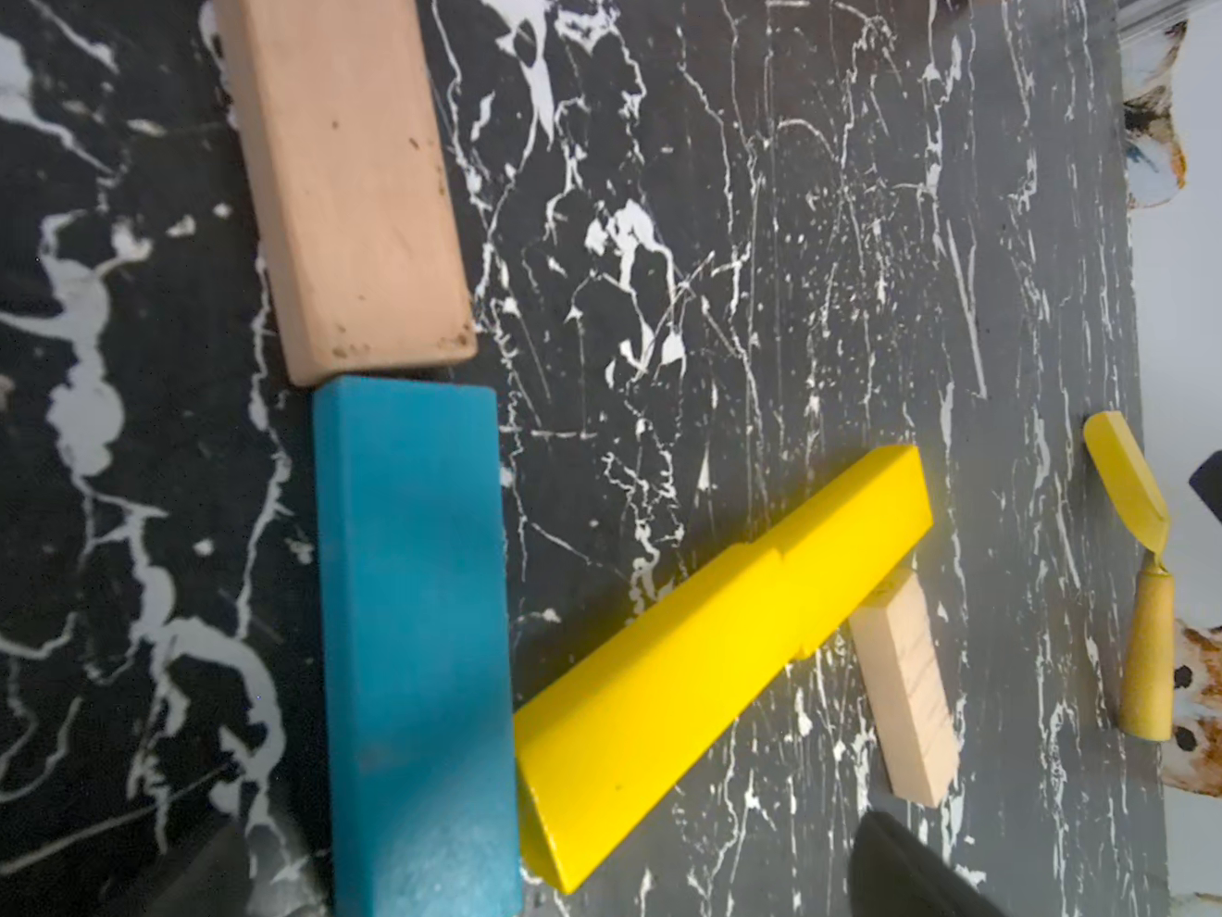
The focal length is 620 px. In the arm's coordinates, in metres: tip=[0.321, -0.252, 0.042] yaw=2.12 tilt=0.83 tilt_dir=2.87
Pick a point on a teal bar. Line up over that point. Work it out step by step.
Teal bar: pixel (415, 674)
Going straight down, the gripper lands at: (492, 808)
Offset right in the picture ~ -0.014 m
Offset up in the picture ~ 0.023 m
Picture right, in the arm's axes = (cos(yaw), sin(yaw)) = (cos(2.12), sin(2.12)) = (-0.522, 0.853)
Picture up, in the arm's axes = (-sin(yaw), cos(yaw)) = (-0.853, -0.522)
Move = offset right * picture right + offset up * picture up = -0.014 * (-0.522, 0.853) + 0.023 * (-0.853, -0.522) = (-0.012, -0.024) m
Target = tip + move = (0.321, -0.252) + (-0.012, -0.024) = (0.309, -0.276) m
Length of the move = sqrt((-0.012)**2 + (-0.024)**2) = 0.027 m
Lined up already (within 0.02 m)? 0.027 >= 0.02, so no
